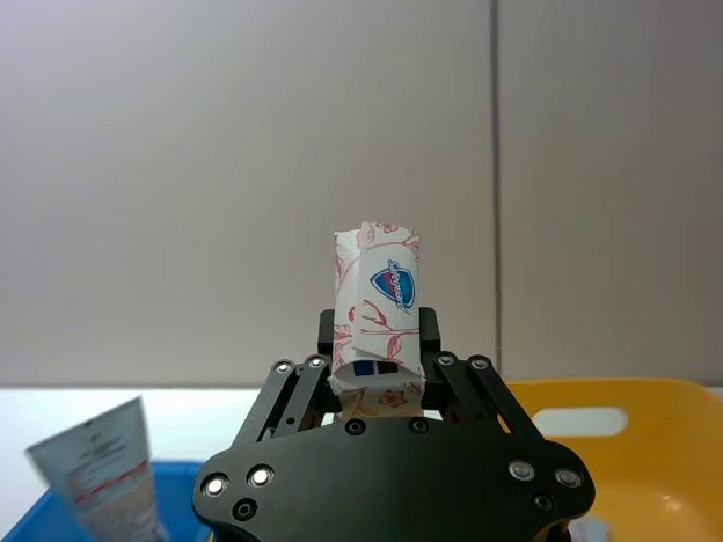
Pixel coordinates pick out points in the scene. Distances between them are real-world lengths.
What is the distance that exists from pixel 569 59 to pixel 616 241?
6.77 inches

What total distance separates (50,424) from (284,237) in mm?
432

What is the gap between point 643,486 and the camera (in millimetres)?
386

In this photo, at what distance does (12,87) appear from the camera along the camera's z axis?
0.49m

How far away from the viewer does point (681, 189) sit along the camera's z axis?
40.1 cm

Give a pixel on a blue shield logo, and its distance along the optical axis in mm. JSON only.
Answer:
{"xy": [397, 285], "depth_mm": 153}

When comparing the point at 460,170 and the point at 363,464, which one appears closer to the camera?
the point at 363,464

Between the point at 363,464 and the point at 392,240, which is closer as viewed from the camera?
the point at 363,464

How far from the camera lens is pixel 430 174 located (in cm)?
44.2

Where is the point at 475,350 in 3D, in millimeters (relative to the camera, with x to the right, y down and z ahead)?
(127, 88, 507)

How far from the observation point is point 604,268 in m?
0.44

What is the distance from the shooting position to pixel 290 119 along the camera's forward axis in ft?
1.48

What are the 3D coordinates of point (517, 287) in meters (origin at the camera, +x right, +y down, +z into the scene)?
(0.160, 0.017, 0.468)

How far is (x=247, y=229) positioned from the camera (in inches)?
19.68

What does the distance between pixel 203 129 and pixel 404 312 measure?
0.40 m

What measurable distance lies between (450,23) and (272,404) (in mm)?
380

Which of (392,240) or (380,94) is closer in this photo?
(392,240)

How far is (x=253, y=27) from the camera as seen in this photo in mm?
429
